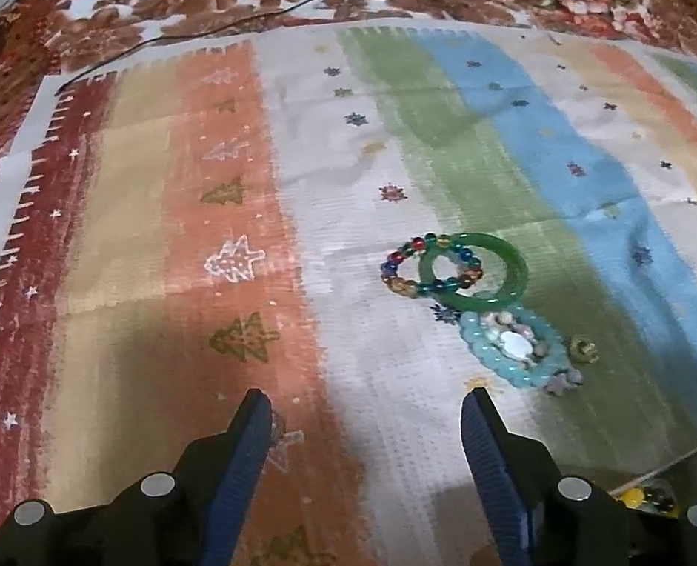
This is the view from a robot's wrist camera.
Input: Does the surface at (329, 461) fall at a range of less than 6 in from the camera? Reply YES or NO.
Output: NO
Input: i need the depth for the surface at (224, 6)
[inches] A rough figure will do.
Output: Roughly 25 in.
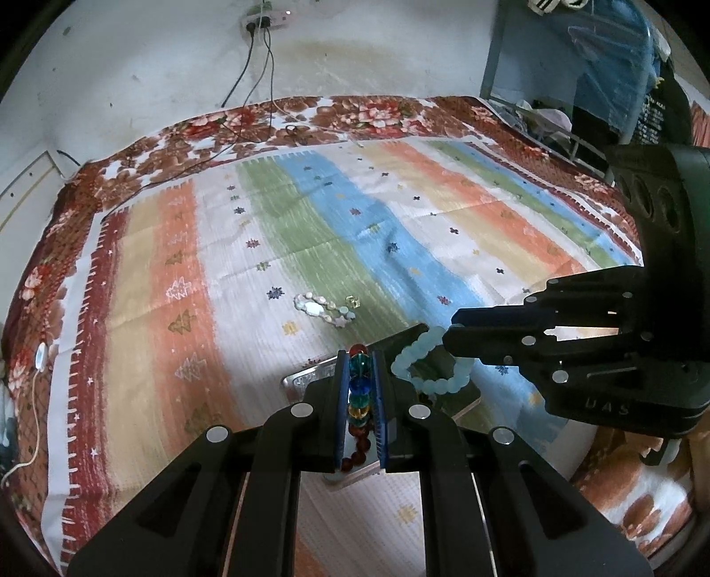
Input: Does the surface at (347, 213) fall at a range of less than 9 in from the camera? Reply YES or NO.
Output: NO
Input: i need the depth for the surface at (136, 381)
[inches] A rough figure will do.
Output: Roughly 9 in.
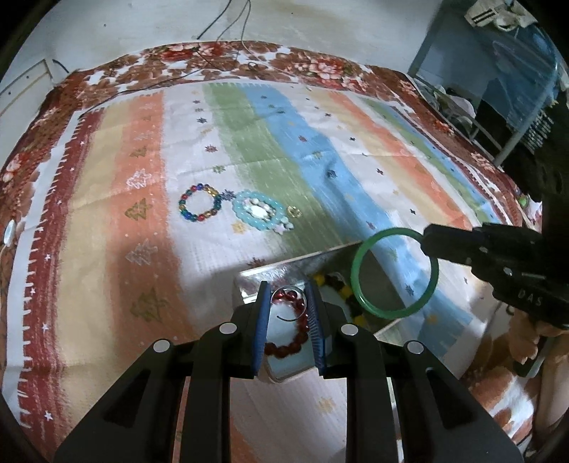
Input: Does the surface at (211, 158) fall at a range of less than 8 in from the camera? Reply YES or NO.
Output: NO
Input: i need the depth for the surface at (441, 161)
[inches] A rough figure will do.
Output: Roughly 25 in.
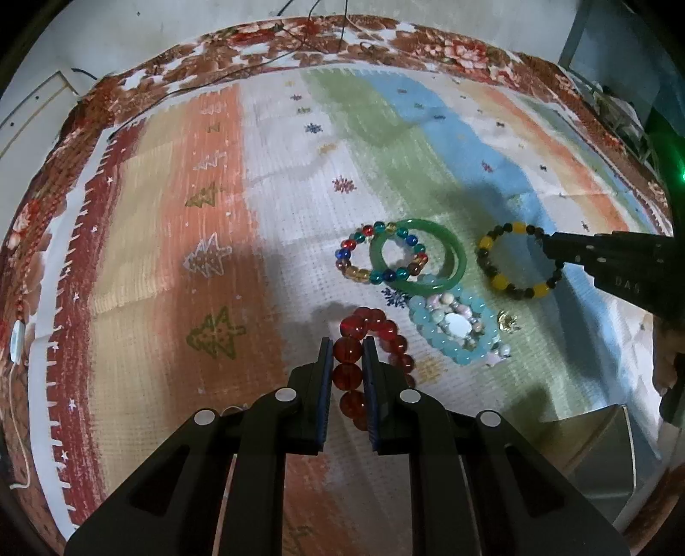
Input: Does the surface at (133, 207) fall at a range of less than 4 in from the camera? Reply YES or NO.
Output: NO
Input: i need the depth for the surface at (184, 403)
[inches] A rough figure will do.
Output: Roughly 5 in.
